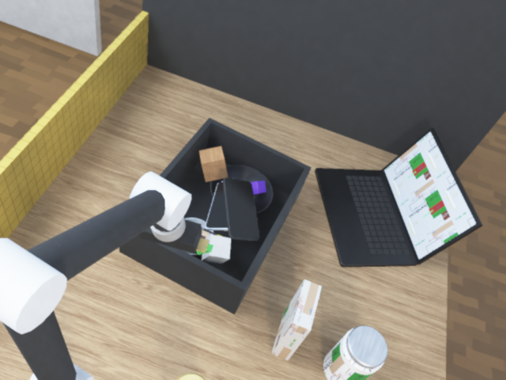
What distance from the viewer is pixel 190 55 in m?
1.430

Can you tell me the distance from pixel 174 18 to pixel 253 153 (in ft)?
1.560

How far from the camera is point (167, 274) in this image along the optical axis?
1.044 metres

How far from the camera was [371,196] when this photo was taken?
1326 mm

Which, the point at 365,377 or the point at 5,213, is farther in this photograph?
the point at 5,213

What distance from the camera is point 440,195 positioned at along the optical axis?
1201 millimetres

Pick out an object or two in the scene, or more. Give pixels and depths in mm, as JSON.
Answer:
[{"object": "box", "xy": [296, 320], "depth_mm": 875}, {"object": "block", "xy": [213, 164], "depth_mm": 1157}]

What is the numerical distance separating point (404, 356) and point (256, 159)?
0.596 m

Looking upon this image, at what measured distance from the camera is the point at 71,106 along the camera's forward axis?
3.636 feet

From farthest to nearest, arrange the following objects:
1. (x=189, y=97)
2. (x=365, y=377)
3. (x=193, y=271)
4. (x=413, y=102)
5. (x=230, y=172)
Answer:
1. (x=189, y=97)
2. (x=413, y=102)
3. (x=230, y=172)
4. (x=193, y=271)
5. (x=365, y=377)

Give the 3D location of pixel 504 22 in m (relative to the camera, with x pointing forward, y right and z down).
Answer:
(1.102, 0.595, -0.395)

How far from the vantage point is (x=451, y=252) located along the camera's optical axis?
2.215 metres

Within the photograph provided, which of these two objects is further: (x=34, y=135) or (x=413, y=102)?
(x=413, y=102)

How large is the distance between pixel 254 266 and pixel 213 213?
18.6 centimetres

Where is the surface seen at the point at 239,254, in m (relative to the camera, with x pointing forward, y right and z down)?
(1.130, -0.034, 0.156)

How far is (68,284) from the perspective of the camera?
100.1 cm

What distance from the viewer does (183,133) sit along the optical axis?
1.346 metres

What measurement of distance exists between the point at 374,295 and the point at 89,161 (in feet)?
2.615
